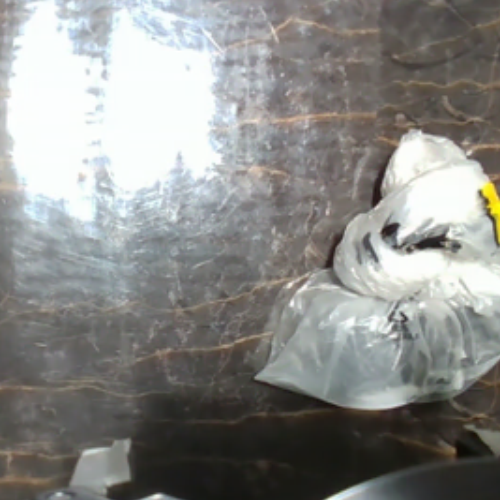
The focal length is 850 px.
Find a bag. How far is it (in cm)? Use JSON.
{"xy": [407, 281], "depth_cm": 36.3}
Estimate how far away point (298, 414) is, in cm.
42.4
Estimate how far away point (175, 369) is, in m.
0.424
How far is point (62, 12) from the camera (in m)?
0.420
